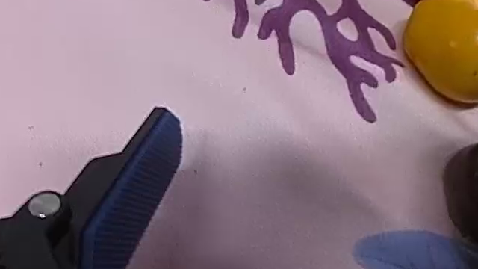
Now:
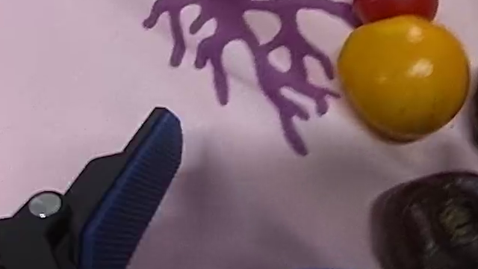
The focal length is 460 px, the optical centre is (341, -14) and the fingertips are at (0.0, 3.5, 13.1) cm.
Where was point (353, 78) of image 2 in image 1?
[422, 46]
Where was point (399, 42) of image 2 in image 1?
[466, 10]
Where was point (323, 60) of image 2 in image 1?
[385, 32]
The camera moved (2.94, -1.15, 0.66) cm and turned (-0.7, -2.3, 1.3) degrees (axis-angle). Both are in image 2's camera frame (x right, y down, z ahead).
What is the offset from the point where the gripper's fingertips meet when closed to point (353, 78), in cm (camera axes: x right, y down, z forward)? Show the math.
Same point in image 1: (422, 46)
Lens distortion: small
With the camera's turn undone = (422, 46) rotated by (0.7, 2.3, -1.3) degrees = (442, 39)
Disparity in x = 442 - 353 = 89 px
Pixels from centre = 442 - 341 = 101 px
Depth = (focal length · move right - pixels from centre · move ahead) / disparity = (460 · 2.94 - 101 · 0.66) / 89 = (1352.4 - 66.66) / 89 = 1285.74 / 89 = 14.4 cm
Right of the camera = (x - centre x) · depth / focal length = (353 - 341) · 14.4 / 460 = 0.4 cm
Down from the camera = (y - centre y) · depth / focal length = (78 - (-14)) · 14.4 / 460 = 2.9 cm
Offset = (right, down, depth) - fingertips = (0.4, 2.9, 14.4) - (0.0, 3.5, 13.1) = (0.4, -0.6, 1.3) cm
Between the fingers? maybe
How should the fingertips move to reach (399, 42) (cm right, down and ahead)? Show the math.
Same point in image 1: (466, 10)
Lens distortion: small
With the camera's turn undone = (466, 10) rotated by (0.7, 2.3, -1.3) degrees = (486, 2)
Disparity in x = 486 - 399 = 87 px
Pixels from centre = 486 - 341 = 145 px
Depth = (focal length · move right - pixels from centre · move ahead) / disparity = (460 · 2.94 - 145 · 0.66) / 87 = (1352.4 - 95.7) / 87 = 1256.7 / 87 = 14.4 cm
Right of the camera = (x - centre x) · depth / focal length = (399 - 341) · 14.4 / 460 = 1.8 cm
Down from the camera = (y - centre y) · depth / focal length = (42 - (-14)) · 14.4 / 460 = 1.8 cm
Offset = (right, down, depth) - fingertips = (1.8, 1.8, 14.4) - (0.0, 3.5, 13.1) = (1.8, -1.7, 1.3) cm
Between the fingers? no
